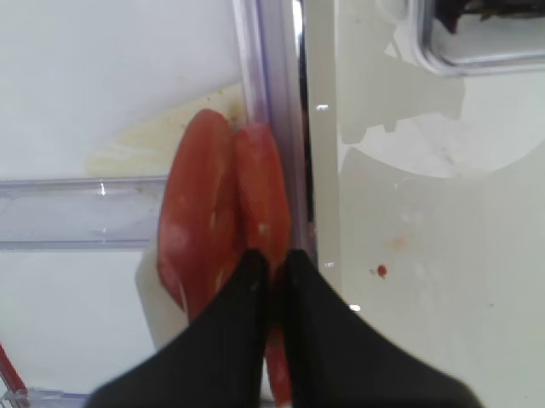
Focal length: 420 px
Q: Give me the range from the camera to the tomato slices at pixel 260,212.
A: About 11.5cm.
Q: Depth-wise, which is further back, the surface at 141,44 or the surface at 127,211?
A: The surface at 127,211.
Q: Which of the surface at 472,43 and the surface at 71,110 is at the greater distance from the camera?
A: The surface at 71,110.
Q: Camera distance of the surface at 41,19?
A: About 14.7cm.
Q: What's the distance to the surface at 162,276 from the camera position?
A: About 11.2cm.
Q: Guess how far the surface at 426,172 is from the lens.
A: About 15.4cm.
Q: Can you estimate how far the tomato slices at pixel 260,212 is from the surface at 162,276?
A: About 3.1cm.
